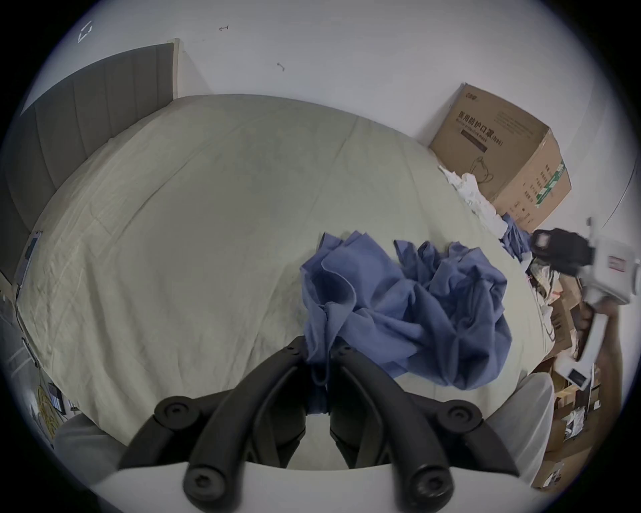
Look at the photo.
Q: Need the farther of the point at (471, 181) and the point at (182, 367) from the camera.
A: The point at (471, 181)
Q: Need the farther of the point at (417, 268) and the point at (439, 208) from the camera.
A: The point at (439, 208)
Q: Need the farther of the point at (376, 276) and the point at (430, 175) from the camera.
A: The point at (430, 175)
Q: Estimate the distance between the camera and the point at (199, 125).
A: 38.0 centimetres
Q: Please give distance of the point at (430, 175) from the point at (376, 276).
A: 54.4 centimetres
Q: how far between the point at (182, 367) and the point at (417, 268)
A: 31.9 centimetres
